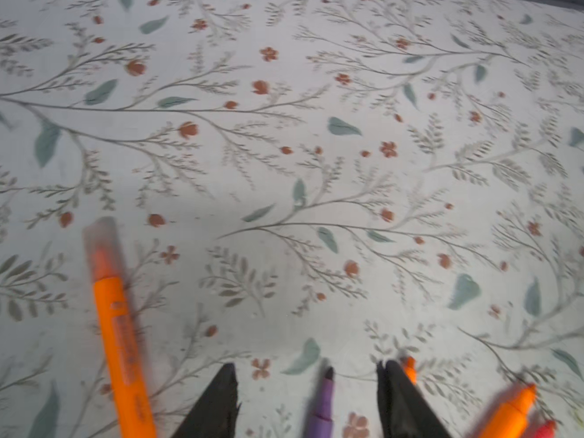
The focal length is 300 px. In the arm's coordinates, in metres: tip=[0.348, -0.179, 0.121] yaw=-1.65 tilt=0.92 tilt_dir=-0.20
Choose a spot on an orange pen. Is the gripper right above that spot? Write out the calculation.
Orange pen: at (138, 430)
Where the gripper would land: (278, 370)
Error right in the image ≈ -0.074 m
Error up in the image ≈ -0.026 m
Image right, in the arm's axes = (cos(yaw), sin(yaw)) = (cos(-1.65), sin(-1.65)) = (-0.079, -0.997)
Image up, in the arm's axes = (-sin(yaw), cos(yaw)) = (0.997, -0.079)
Move = error right × image right + error up × image up = -0.074 × (-0.079, -0.997) + (-0.026) × (0.997, -0.079) = (-0.020, 0.076) m
Goal = tip + move = (0.348, -0.179) + (-0.020, 0.076) = (0.328, -0.103) m
Length of the move = √((-0.020)² + 0.076²) = 0.079 m
Lined up (within 0.02 m)? 0.079 ≥ 0.02, so no
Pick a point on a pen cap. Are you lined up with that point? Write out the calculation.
Pen cap: at (99, 234)
Where the gripper would land: (278, 370)
Error right in the image ≈ -0.125 m
Error up in the image ≈ 0.077 m
Image right, in the arm's axes = (cos(yaw), sin(yaw)) = (cos(-1.65), sin(-1.65)) = (-0.079, -0.997)
Image up, in the arm's axes = (-sin(yaw), cos(yaw)) = (0.997, -0.079)
Move = error right × image right + error up × image up = -0.125 × (-0.079, -0.997) + 0.077 × (0.997, -0.079) = (0.087, 0.119) m
Goal = tip + move = (0.348, -0.179) + (0.087, 0.119) = (0.435, -0.060) m
Length of the move = √(0.087² + 0.119²) = 0.147 m
Lined up (within 0.02 m)? 0.147 ≥ 0.02, so no
